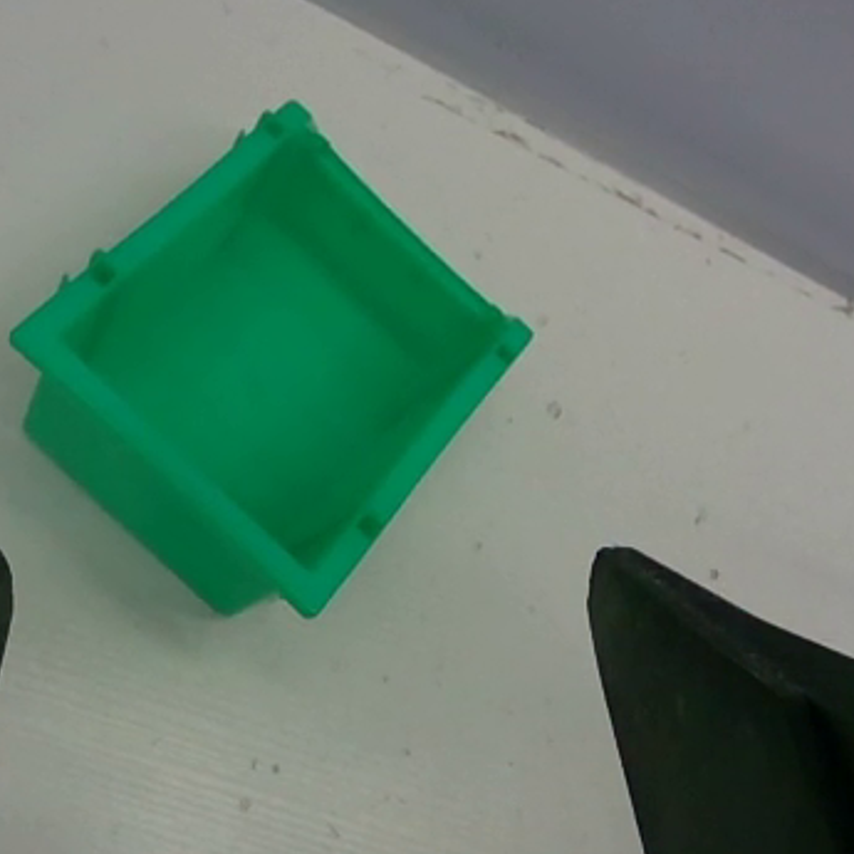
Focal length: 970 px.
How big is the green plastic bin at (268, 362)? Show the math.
Actual size ≈ 12.0 cm
Opposite edges: (130, 236), (399, 502)
Size in the image = √((399 - 130)² + (502 - 236)²) = 378 px
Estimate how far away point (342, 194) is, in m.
0.389
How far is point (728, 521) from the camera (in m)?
0.475
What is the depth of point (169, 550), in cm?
33.7
